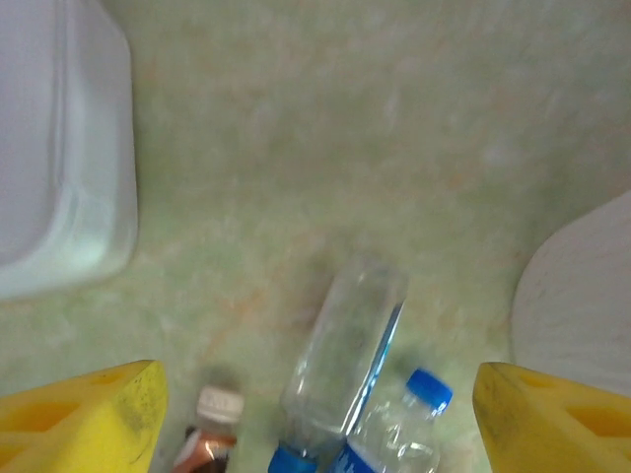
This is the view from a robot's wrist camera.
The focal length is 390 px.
In the depth comparison of the spot at [338, 336] and the spot at [379, 69], the closer one is the spot at [338, 336].
The distance of the spot at [497, 110] from the spot at [428, 199] is about 10.9 centimetres.
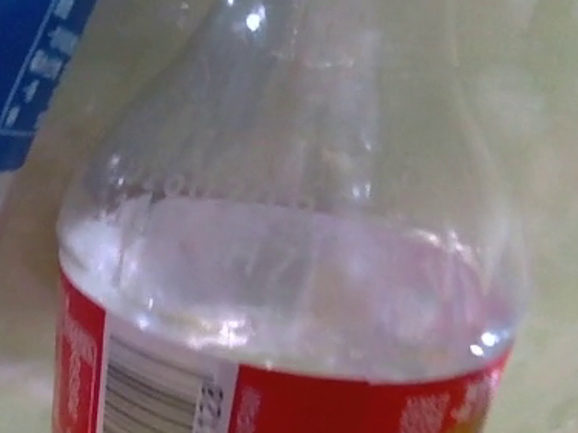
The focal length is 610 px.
In the depth comparison of the spot at [113, 82] and the spot at [530, 125], the closer one is the spot at [113, 82].
The distance of the spot at [202, 90] from the spot at [13, 270] is about 4.7 centimetres.
